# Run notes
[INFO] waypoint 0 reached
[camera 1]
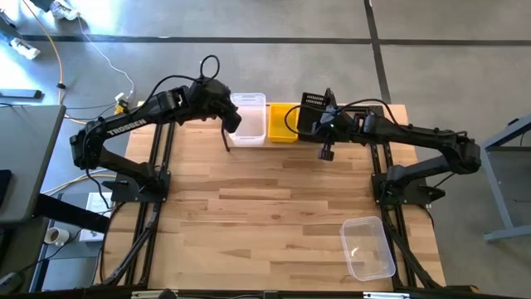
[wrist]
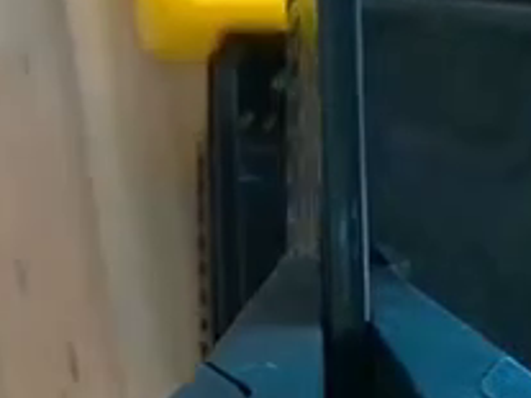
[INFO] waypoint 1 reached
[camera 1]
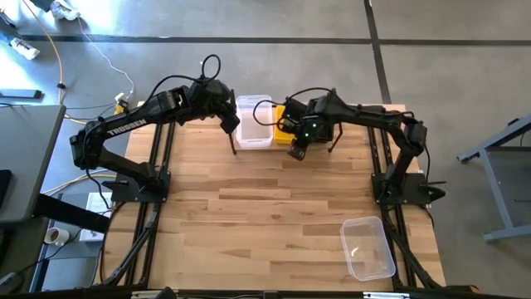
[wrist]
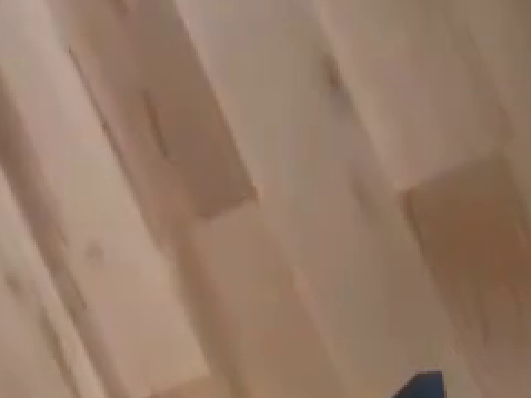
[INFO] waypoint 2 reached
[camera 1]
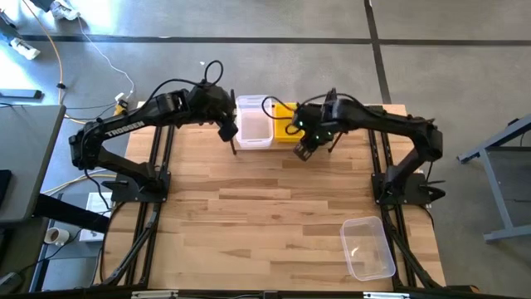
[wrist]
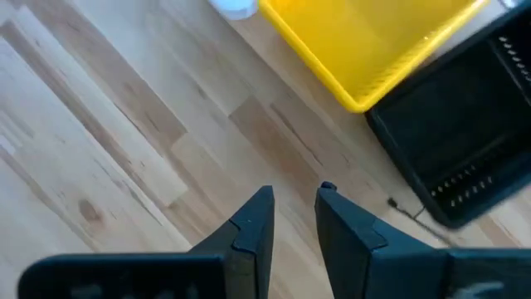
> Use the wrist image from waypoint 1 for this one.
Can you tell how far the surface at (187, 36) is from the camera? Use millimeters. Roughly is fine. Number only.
265
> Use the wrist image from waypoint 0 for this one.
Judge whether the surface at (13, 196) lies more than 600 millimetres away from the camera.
no
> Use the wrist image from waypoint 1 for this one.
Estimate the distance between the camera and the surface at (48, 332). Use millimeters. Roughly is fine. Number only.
292
